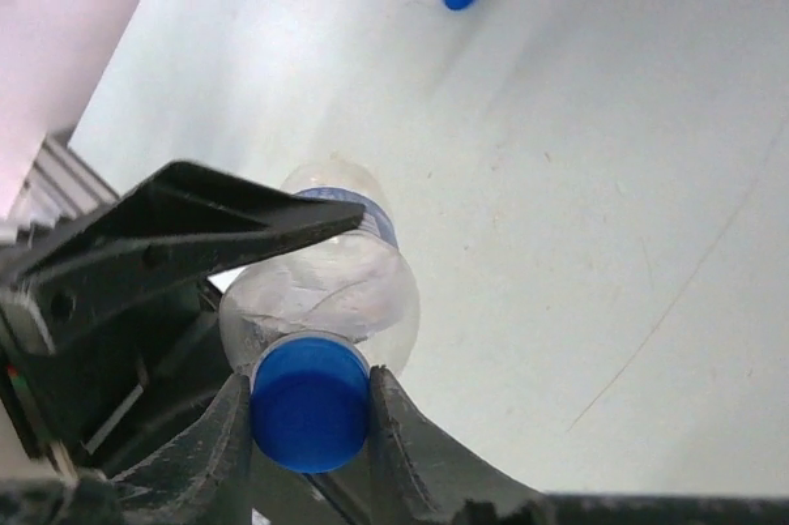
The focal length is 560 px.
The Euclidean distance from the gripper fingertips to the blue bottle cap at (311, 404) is 0.021 meters.
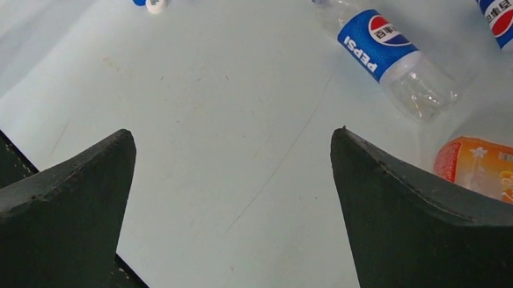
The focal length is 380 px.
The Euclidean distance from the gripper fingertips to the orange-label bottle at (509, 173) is 0.310 meters.
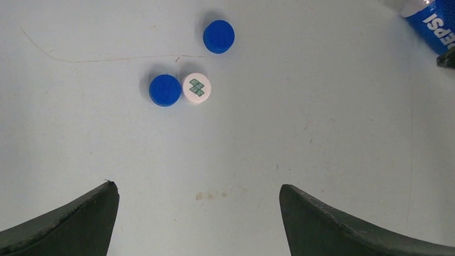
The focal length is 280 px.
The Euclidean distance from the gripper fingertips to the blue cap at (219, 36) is 0.187 meters.
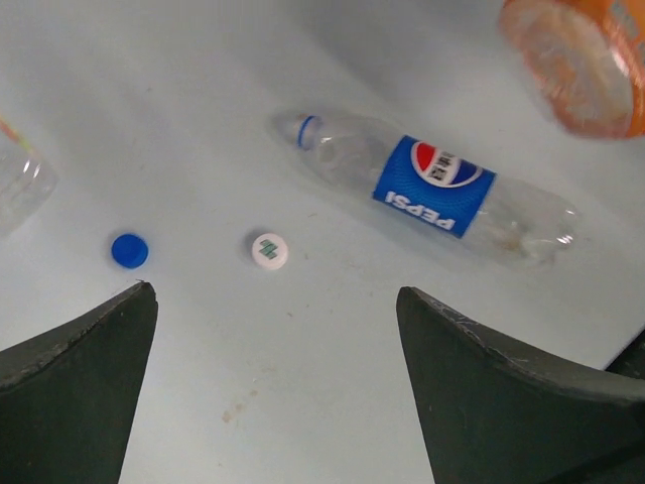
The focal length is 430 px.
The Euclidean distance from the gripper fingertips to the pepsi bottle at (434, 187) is 0.216 meters.
